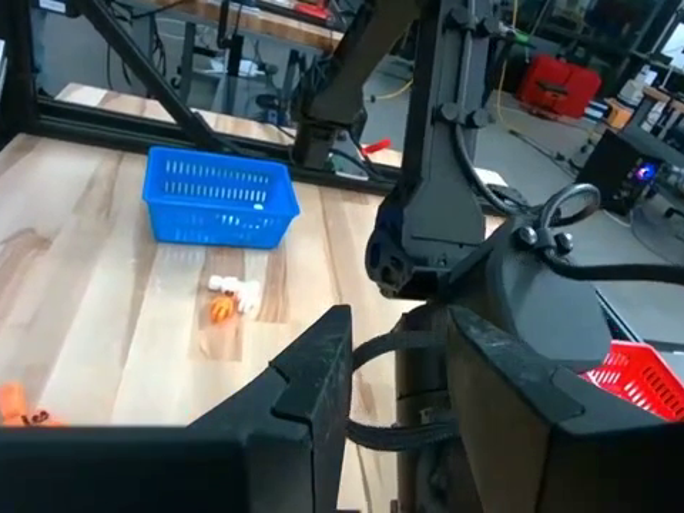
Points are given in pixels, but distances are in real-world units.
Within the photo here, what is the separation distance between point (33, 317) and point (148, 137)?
31.9cm

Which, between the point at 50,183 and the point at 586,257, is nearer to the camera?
the point at 50,183

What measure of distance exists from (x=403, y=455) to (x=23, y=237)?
1.305 ft

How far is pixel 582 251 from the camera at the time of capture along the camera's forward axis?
8.682ft

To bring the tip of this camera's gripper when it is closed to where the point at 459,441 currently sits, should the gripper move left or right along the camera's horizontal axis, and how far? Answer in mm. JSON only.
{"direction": "right", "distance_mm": 43}

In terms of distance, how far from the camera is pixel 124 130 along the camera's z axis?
625 mm

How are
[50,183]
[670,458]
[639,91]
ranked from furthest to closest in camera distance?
[639,91] → [50,183] → [670,458]

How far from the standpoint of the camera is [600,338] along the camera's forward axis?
0.663 ft

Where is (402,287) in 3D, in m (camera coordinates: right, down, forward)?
(0.036, 0.018, 0.276)

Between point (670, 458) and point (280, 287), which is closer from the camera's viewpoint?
point (670, 458)

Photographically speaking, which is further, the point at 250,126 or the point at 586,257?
the point at 586,257

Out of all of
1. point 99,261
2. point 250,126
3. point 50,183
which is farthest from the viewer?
point 250,126

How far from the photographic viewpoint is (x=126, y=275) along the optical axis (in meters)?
0.43

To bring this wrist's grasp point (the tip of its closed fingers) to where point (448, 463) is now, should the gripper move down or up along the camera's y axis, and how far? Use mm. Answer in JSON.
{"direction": "down", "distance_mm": 85}

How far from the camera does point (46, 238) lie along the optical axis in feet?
1.46

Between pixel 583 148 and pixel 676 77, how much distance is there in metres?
0.90

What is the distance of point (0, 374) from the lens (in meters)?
0.33

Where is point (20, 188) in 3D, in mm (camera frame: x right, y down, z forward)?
(-332, -70, 493)

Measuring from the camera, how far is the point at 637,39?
3.85 meters

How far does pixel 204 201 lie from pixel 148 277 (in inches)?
5.68

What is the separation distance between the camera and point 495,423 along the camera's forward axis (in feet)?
0.25

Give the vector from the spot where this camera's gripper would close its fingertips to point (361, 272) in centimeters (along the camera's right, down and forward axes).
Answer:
(0.7, 0.1, 42.5)

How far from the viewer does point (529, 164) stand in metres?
3.61

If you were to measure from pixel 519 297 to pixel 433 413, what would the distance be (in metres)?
0.08

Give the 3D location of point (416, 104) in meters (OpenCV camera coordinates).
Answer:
(0.050, -0.101, 0.307)

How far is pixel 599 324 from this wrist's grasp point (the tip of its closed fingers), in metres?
0.14

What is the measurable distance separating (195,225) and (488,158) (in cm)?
328.6
